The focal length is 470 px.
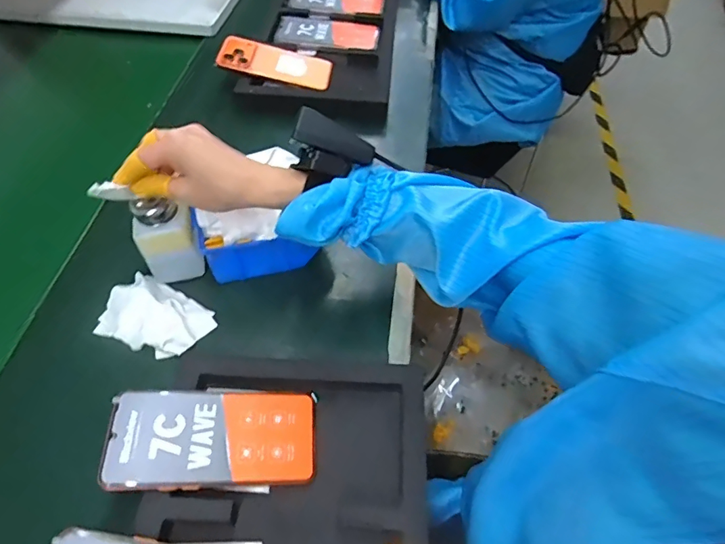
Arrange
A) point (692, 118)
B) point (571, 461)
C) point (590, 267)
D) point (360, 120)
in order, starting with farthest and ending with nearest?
point (692, 118) → point (360, 120) → point (590, 267) → point (571, 461)

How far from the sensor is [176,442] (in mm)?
375

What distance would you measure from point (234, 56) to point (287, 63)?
2.94 inches

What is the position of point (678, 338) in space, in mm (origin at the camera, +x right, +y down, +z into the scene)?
(149, 31, 220)

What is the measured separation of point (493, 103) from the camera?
98.8 centimetres

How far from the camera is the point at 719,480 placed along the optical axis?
203mm

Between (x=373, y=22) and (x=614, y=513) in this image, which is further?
(x=373, y=22)

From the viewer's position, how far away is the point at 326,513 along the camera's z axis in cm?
38.4

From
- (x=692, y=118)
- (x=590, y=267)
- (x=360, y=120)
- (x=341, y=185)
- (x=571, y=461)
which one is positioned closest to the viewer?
(x=571, y=461)

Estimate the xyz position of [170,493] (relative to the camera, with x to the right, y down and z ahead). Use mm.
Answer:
(-148, 171, 360)

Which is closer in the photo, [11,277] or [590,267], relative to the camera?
[590,267]

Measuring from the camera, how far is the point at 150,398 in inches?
15.27

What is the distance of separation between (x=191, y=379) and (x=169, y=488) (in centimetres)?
9.1

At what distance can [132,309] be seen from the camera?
18.05 inches

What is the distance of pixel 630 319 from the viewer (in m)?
0.268

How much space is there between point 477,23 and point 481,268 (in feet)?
2.227

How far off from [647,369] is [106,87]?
923 millimetres

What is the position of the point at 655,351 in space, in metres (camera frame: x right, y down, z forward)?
(0.143, 0.039, 0.228)

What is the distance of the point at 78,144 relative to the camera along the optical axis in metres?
0.785

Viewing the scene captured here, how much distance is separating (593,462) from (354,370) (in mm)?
228

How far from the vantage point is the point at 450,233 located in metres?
0.386

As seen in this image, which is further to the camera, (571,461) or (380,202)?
(380,202)

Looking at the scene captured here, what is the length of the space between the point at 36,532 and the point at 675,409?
0.456m
